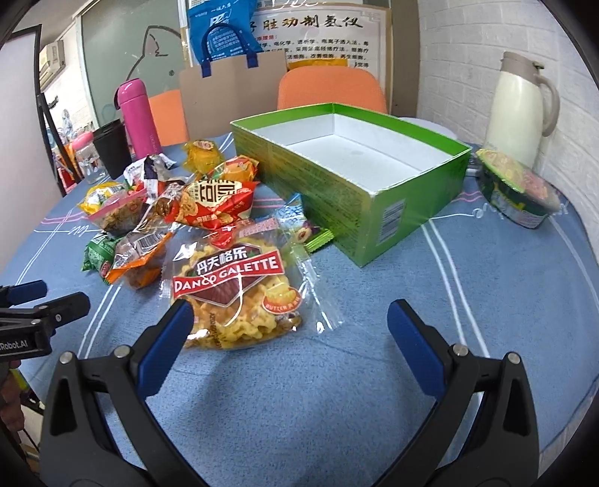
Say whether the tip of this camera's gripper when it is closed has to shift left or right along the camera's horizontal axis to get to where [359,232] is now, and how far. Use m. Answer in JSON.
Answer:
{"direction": "right", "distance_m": 0.049}

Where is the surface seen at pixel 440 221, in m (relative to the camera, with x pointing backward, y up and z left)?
(-0.206, 0.016, -0.160)

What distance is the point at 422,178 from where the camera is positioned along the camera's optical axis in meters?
0.152

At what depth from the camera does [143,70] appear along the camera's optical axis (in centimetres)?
82.5

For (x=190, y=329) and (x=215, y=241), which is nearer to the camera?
(x=190, y=329)

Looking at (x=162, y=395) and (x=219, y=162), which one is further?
(x=219, y=162)

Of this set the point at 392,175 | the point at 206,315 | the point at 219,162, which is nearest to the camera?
the point at 206,315

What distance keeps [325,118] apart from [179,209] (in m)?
0.328

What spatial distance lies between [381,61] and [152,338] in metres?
1.147

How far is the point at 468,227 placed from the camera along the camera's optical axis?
0.633 feet

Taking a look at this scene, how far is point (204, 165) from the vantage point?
30.5 cm

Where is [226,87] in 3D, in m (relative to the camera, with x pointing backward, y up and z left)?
(-0.678, 0.532, 0.225)

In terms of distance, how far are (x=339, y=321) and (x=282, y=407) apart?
0.215ft

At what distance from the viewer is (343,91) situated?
1.972 ft

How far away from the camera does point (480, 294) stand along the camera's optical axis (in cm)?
13.5

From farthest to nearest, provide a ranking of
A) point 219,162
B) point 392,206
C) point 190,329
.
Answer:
point 219,162 > point 392,206 > point 190,329

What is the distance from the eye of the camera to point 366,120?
1.085 feet

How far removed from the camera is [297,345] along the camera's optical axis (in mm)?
133

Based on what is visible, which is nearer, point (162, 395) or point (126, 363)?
point (126, 363)

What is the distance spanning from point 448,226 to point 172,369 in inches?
10.79

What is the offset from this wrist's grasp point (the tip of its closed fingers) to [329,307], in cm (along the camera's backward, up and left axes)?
(-1.3, -0.9, -2.5)

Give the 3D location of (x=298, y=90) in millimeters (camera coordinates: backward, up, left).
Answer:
(-611, 454, -28)

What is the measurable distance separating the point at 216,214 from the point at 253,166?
9.8cm

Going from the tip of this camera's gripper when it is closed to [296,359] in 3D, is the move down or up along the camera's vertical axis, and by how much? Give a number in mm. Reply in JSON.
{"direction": "down", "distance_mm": 38}

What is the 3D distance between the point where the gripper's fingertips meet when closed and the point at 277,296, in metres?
0.008

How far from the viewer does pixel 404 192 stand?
148 mm

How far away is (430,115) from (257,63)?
2.331 feet
